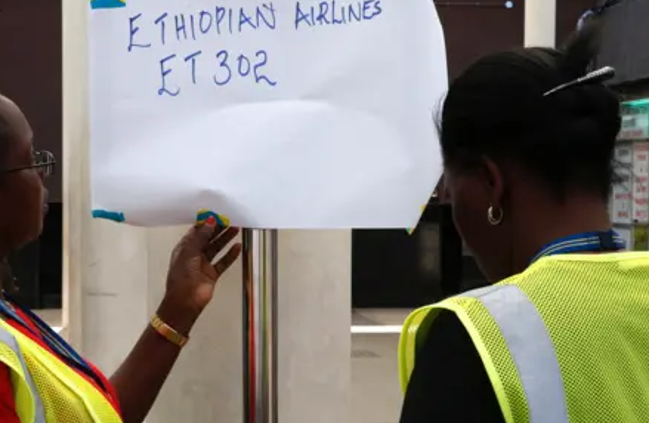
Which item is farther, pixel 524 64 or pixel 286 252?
pixel 286 252

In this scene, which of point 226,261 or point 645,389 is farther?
point 226,261

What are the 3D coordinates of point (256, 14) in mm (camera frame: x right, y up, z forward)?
(-119, 345, 2019)

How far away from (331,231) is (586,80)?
1.17m

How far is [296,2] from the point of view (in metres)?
2.02

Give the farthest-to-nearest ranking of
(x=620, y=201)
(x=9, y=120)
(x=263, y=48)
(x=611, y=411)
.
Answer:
(x=620, y=201) → (x=263, y=48) → (x=9, y=120) → (x=611, y=411)

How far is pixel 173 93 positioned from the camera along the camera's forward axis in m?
2.00

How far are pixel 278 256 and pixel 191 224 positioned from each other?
0.95 feet

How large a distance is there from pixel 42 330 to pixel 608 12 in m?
10.3

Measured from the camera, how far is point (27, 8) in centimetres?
1255

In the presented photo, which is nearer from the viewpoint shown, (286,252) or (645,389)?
(645,389)

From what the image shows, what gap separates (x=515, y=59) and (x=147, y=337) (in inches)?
37.9

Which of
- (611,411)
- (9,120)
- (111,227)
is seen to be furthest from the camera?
(111,227)

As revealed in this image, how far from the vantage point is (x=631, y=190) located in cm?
1052

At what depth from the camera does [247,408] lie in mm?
2127

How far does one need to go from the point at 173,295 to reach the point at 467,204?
0.84 metres

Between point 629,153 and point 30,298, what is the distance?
19.9ft

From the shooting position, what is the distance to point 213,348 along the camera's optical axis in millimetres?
2406

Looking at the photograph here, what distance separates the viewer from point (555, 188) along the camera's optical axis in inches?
52.4

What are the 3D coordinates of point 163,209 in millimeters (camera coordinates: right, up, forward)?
(-280, 4, 1994)

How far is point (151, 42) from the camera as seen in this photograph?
200 centimetres

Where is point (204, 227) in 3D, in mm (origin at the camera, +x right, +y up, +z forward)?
(-216, -28, 2072)

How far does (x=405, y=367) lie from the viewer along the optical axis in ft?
4.44
